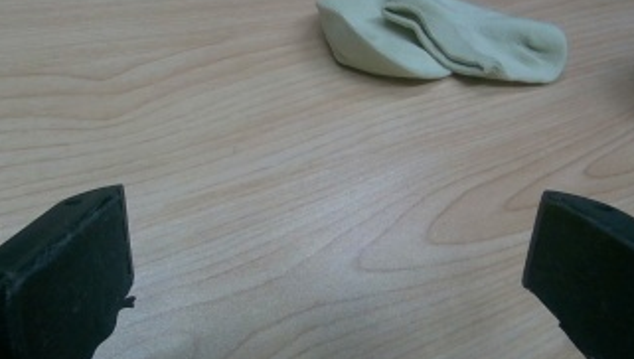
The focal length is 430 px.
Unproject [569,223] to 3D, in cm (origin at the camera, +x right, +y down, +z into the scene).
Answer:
(4.8, 0.9, 8.4)

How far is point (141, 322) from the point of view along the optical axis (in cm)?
11.2

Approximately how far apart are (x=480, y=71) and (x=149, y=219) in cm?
17.1

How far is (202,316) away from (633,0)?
1.274ft

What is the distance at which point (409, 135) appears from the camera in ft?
0.608

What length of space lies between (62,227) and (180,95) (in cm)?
11.8

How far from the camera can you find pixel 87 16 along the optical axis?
0.667 ft

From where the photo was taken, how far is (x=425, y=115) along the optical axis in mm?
197

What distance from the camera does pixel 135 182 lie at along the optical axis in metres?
0.143

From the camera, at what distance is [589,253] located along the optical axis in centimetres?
8.0

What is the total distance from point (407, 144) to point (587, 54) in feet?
0.526

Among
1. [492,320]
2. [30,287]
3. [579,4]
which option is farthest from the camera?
[579,4]

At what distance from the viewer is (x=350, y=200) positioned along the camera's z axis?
0.155m

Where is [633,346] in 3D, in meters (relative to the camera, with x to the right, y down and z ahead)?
(0.050, 0.027, 0.070)

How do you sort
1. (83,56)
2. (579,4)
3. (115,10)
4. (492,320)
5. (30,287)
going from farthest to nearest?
(579,4), (115,10), (83,56), (492,320), (30,287)

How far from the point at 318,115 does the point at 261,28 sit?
7.0cm

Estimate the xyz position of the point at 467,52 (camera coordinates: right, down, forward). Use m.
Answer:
(0.076, -0.065, 0.224)

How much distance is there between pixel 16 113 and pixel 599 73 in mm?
290

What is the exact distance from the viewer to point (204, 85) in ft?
0.601

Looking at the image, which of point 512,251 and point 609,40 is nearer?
point 512,251

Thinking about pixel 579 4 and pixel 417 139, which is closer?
pixel 417 139

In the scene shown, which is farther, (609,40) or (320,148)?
(609,40)

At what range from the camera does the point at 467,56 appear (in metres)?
0.222
